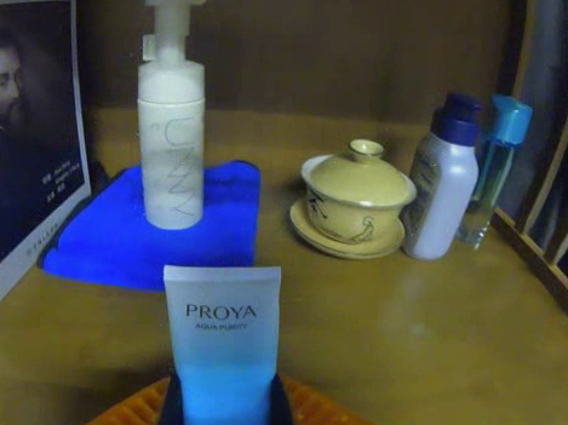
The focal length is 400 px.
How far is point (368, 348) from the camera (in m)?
0.201
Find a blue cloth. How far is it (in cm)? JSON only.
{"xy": [116, 241], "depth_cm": 24.3}
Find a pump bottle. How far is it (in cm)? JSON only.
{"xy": [170, 126], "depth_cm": 22.8}
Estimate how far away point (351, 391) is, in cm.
17.5
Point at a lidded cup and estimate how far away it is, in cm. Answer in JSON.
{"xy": [356, 199], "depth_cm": 23.5}
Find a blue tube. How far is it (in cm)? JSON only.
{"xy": [222, 368], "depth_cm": 12.3}
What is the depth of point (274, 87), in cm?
31.8
